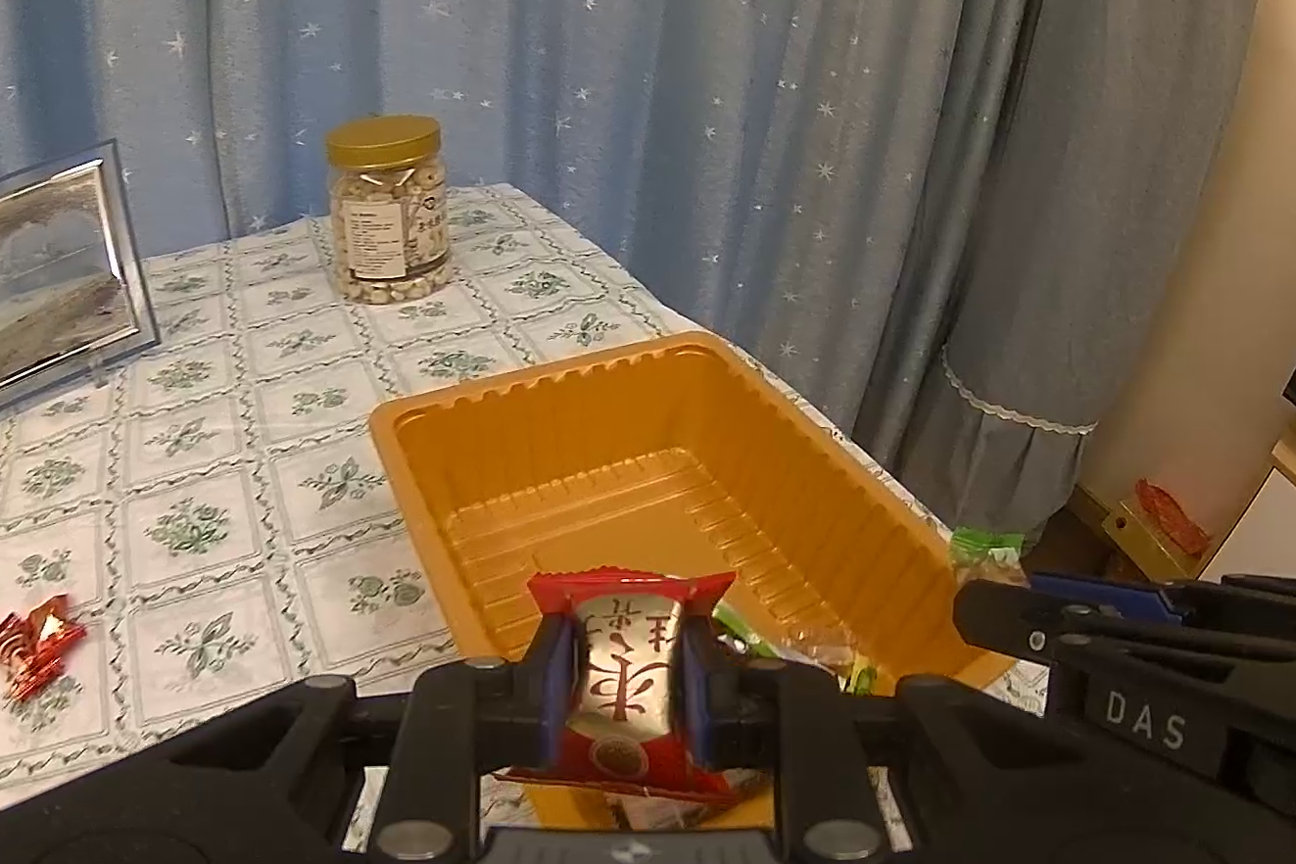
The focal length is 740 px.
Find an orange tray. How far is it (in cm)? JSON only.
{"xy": [656, 455], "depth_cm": 44.8}
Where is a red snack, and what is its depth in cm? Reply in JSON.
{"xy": [30, 645], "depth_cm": 27.3}
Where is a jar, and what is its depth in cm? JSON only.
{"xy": [384, 163], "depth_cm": 50.4}
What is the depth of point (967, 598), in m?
0.189
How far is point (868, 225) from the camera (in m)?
1.225
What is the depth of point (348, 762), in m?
0.086
